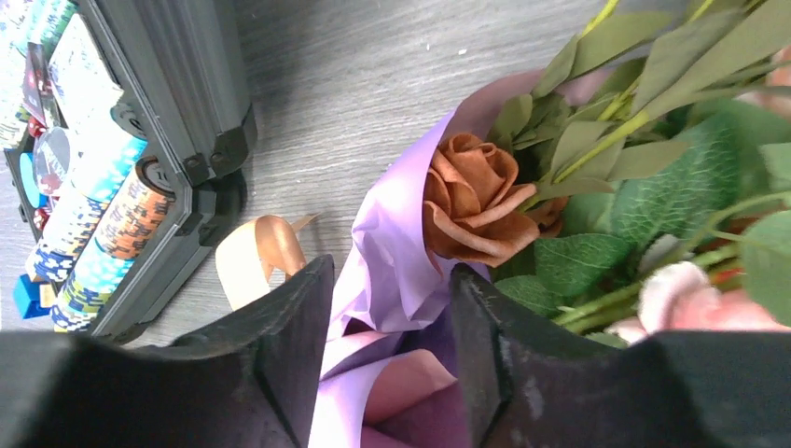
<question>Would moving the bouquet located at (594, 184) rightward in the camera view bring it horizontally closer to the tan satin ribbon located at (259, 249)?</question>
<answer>no</answer>
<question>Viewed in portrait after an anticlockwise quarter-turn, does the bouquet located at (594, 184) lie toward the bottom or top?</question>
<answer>top</answer>
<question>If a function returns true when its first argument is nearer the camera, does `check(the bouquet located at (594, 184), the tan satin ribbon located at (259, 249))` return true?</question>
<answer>yes</answer>
